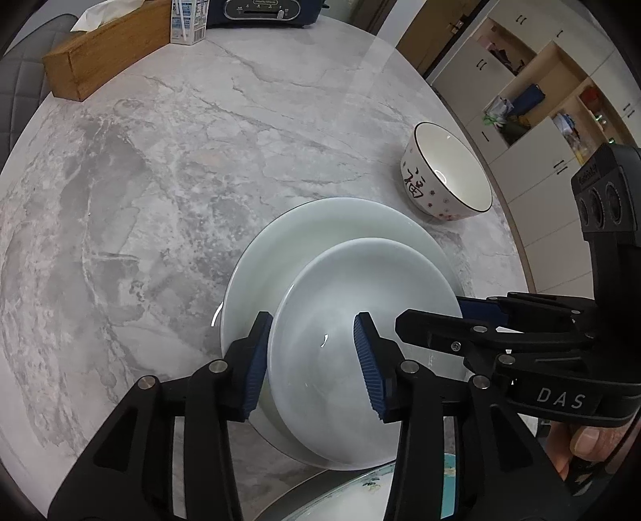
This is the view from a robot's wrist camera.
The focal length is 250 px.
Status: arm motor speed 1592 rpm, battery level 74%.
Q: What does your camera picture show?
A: It shows black gripper jaws with blue pads over white dishes on a grey marbled table, with a patterned bowl nearby.
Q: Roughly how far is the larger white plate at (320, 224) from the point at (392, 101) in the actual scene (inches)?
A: 13.1
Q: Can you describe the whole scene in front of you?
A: A round, grey marbled table holds stacked white dishes in front of my gripper, a white bowl with dark markings, and a partly visible dish with a teal edge. A wooden tissue box, a small carton and a dark blue device sit at the far side of the table. White cabinets with open wooden shelves stand in the background, and part of a person's hand shows at the lower right.
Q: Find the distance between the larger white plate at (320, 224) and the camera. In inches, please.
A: 5.5
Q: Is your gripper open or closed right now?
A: It is open.
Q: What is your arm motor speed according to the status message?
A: My arm motor speed is 1592 rpm.
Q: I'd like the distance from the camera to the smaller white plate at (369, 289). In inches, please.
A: 5.6
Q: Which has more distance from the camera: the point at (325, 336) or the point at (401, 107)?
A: point at (401, 107)
